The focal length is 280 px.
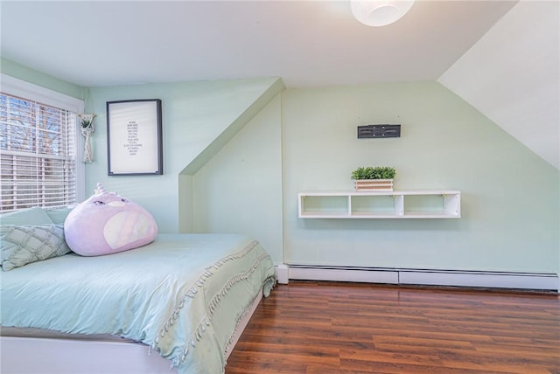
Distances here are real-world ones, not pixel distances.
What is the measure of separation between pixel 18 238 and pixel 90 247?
0.37 m

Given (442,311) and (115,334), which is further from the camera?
(442,311)

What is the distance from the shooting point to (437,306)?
240cm

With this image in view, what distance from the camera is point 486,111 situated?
2709mm

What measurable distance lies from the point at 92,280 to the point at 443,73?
10.6 feet

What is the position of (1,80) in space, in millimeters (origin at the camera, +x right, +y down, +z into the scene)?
(-2177, -830, 2170)

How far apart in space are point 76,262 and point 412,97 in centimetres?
322

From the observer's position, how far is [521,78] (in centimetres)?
207

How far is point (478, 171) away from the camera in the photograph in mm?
2814

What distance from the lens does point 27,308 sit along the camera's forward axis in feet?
4.54

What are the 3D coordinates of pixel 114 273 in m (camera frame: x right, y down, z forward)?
(-0.90, 0.47, 1.50)

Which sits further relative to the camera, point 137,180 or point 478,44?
point 137,180

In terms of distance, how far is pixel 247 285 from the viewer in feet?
6.58

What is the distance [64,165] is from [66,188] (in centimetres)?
23

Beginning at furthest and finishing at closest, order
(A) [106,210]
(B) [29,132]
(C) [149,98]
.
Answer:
(C) [149,98], (B) [29,132], (A) [106,210]

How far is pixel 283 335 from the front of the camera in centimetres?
195

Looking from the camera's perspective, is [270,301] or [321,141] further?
[321,141]

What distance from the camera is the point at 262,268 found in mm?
2457

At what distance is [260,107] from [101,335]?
2403mm

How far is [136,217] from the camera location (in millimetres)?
2104

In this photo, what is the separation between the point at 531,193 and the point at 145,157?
154 inches

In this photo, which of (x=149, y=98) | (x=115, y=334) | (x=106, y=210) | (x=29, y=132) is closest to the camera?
(x=115, y=334)

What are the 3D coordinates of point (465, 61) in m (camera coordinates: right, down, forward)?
(1.57, -1.06, 2.35)
